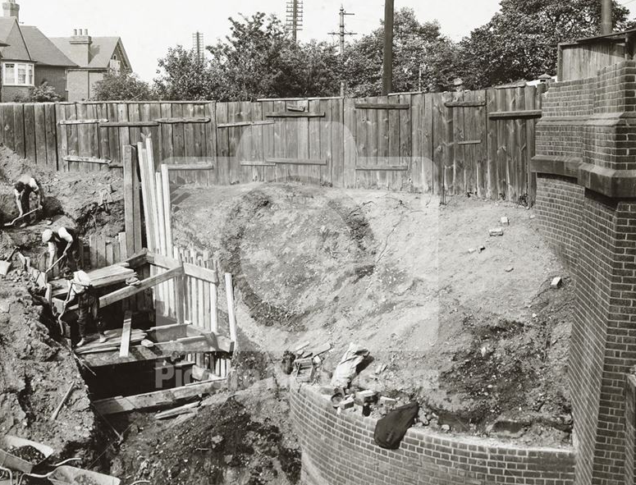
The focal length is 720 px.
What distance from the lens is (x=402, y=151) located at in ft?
51.4

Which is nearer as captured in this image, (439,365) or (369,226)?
(439,365)

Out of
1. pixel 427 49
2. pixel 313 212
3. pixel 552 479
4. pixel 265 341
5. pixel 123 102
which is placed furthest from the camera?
pixel 427 49

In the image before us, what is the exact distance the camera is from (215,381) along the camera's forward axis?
41.1ft

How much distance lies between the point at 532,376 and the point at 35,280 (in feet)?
28.7

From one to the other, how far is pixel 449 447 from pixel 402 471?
711 millimetres

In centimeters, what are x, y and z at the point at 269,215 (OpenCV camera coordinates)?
(-103, -57, 1524)

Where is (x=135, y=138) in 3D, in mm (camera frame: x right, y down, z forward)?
(-4531, -2591, 17846)

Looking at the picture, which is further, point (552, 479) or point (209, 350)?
point (209, 350)

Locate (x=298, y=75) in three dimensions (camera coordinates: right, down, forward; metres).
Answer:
(-0.70, -5.86, 25.37)

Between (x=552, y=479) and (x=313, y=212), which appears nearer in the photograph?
(x=552, y=479)

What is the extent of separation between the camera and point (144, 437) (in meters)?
11.3

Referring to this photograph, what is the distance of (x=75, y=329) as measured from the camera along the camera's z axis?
13.0 meters

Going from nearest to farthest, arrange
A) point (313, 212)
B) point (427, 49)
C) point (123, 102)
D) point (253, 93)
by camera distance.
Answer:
point (313, 212) < point (123, 102) < point (253, 93) < point (427, 49)

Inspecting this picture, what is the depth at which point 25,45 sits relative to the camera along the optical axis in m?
39.7

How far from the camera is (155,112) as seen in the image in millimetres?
17766

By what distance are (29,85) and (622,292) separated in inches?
1534

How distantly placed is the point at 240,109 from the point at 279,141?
1283 mm

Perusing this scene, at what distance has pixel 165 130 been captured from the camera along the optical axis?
699 inches

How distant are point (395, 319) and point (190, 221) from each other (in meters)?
6.41

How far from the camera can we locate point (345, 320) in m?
11.4

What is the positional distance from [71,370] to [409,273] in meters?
5.63

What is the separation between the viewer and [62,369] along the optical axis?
11.2m
